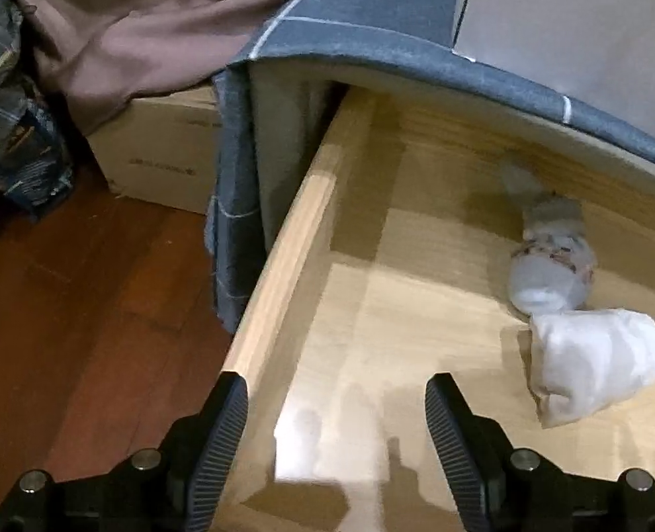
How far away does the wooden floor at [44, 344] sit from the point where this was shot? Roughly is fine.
52 cm.
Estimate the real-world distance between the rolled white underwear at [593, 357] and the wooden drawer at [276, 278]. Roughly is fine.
18 cm.
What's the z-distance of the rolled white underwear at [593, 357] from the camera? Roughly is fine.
19 cm.
